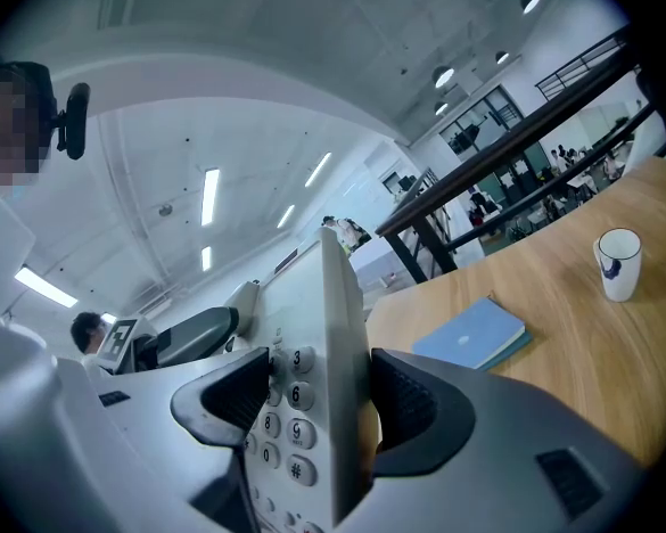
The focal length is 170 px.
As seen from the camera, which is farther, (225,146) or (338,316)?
(225,146)

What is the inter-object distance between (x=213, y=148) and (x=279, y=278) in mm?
3440

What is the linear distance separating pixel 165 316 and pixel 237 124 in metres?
5.029

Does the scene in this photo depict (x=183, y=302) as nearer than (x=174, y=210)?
No

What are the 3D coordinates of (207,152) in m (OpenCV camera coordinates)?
(-2.054, -1.913, 2.115)

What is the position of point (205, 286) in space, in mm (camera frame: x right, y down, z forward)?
(-3788, 611, 4356)

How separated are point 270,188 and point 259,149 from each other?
145.8cm

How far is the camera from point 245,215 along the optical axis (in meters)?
4.536

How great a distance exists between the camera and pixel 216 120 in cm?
176.3

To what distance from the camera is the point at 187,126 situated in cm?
149.1

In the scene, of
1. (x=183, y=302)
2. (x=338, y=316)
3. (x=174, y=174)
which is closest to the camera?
(x=338, y=316)

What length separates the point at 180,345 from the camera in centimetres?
9.5

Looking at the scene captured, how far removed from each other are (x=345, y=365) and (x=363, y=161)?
5225 millimetres

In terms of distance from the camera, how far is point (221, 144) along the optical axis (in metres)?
2.190

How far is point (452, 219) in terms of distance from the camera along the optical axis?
2367 millimetres

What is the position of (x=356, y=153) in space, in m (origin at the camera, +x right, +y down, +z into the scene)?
(0.706, -3.169, 4.295)

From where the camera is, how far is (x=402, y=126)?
4.351 meters

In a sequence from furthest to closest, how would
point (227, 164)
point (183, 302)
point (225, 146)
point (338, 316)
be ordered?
point (183, 302)
point (227, 164)
point (225, 146)
point (338, 316)

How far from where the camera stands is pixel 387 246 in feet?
4.609

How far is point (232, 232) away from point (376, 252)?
15.750 feet

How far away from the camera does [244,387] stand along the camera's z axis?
6.4 cm

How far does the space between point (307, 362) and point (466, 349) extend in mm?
351

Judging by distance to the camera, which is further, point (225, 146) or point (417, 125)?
point (417, 125)
